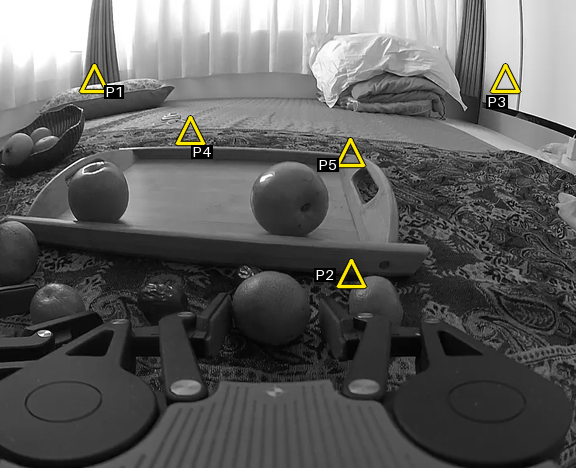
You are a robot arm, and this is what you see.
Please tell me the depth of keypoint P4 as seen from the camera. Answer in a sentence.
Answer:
In camera coordinates, keypoint P4 has a depth of 26.3 inches.
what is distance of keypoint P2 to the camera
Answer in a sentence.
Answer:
Keypoint P2 has a depth from the camera of 8.3 inches.
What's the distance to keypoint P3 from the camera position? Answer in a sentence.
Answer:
By my estimate, keypoint P3 is 42.2 inches from the camera.
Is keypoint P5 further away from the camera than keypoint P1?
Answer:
No
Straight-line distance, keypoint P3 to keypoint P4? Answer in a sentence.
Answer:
Keypoint P4 lies at a distance from keypoint P3 of about 57.6 inches.
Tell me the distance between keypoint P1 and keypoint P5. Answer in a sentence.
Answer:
Keypoint P5 lies at a distance from keypoint P1 of about 65.5 inches.
